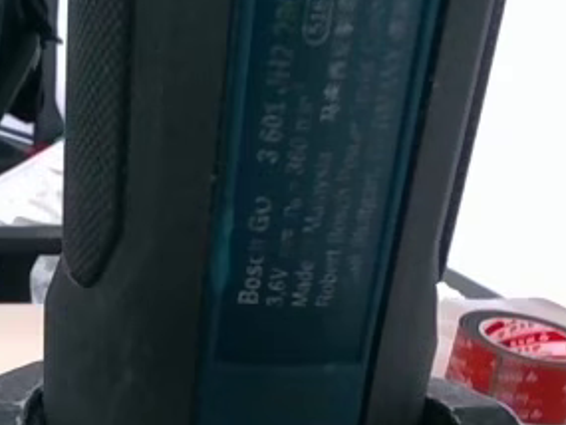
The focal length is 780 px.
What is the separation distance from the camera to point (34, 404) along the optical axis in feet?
0.242

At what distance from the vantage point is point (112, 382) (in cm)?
6.3

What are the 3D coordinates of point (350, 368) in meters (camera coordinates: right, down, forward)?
(0.006, 0.013, 0.064)

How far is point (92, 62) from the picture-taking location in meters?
0.060

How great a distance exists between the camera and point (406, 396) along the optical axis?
0.070 m

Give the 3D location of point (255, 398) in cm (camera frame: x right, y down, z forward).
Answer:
(-0.2, 1.5, 6.3)

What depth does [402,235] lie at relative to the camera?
0.207 feet

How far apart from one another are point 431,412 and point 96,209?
39 millimetres

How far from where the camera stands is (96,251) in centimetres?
6.2

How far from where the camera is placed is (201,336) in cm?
6.0

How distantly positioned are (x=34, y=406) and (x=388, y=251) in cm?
3.8

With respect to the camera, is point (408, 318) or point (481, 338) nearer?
point (408, 318)

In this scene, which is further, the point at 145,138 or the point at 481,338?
the point at 481,338

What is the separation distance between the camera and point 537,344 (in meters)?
0.641

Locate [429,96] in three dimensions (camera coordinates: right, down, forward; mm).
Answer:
(11, -9, 62)

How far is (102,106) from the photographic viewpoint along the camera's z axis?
60 mm

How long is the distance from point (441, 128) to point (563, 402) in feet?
1.890
